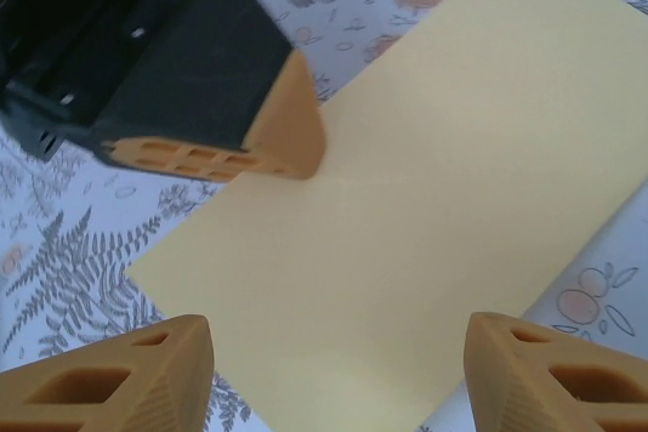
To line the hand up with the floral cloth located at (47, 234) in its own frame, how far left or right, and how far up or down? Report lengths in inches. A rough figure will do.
left: 6 inches and down: 3 inches
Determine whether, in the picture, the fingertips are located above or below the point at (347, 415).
above
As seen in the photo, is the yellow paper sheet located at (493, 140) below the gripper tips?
no
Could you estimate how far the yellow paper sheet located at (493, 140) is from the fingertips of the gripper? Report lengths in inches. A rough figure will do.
around 5 inches
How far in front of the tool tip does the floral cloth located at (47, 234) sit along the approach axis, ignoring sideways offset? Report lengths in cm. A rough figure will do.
around 14 centimeters
